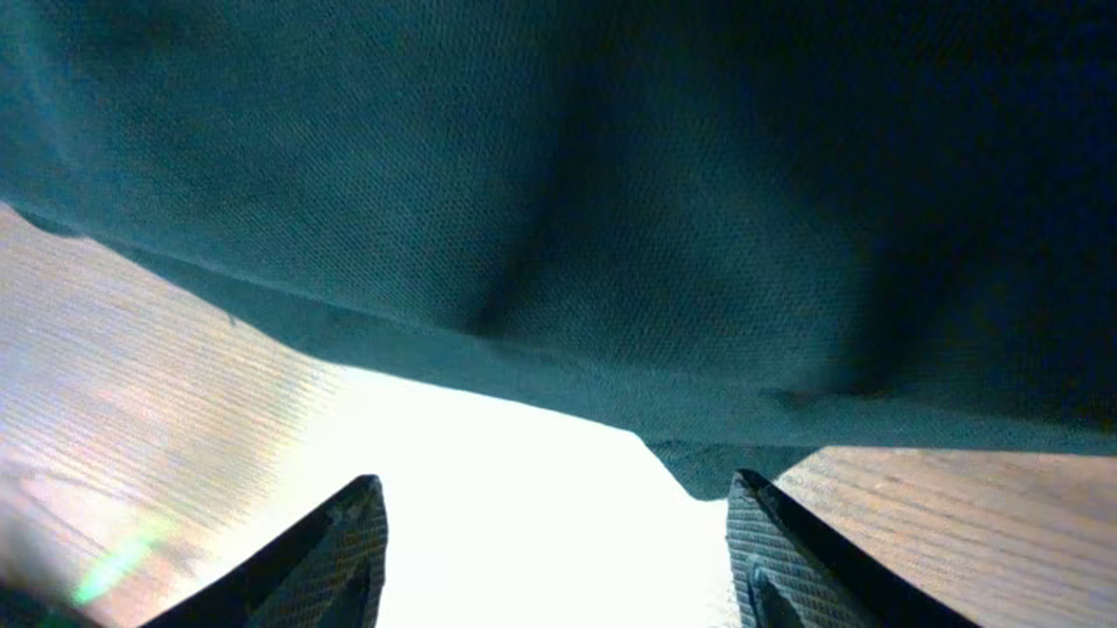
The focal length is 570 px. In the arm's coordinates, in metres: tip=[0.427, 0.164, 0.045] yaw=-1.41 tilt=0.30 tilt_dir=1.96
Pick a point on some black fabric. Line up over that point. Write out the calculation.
Black fabric: pixel (707, 224)
Spot straight below the gripper: (619, 345)
Gap right in the picture ≈ 0.018 m
Gap up in the picture ≈ 0.046 m
Picture right, in the arm's axes = (cos(yaw), sin(yaw)) = (cos(-1.41), sin(-1.41)) = (0.160, -0.987)
Picture up, in the arm's axes = (-sin(yaw), cos(yaw)) = (0.987, 0.160)
Move = gap right × picture right + gap up × picture up = 0.018 × (0.160, -0.987) + 0.046 × (0.987, 0.160) = (0.048, -0.010) m
Target = tip + move = (0.427, 0.164) + (0.048, -0.010) = (0.475, 0.154) m
Distance to move = √(0.048² + (-0.010)²) = 0.049 m
Lined up to begin with (within 0.02 m)? 0.049 ≥ 0.02, so no
